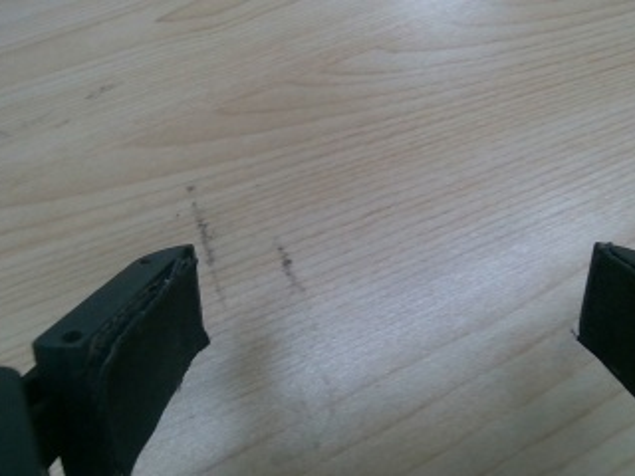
### For this image, determine the depth of the spot at pixel x=110, y=379. [mm] Roughly is fine. Digits only.
63

### What is the depth value of the spot at pixel x=507, y=248, in mm? Roughly is fine. Digits only.
125

### How far off is the spot at pixel x=74, y=427 from whoever took this picture, in mm? Roughly is fine. Digits only.
62

### Distance to the spot at pixel x=626, y=64 exceeds distance to the spot at pixel x=251, y=409 by how much, in mm? Roughly is fine. Digits only.
32

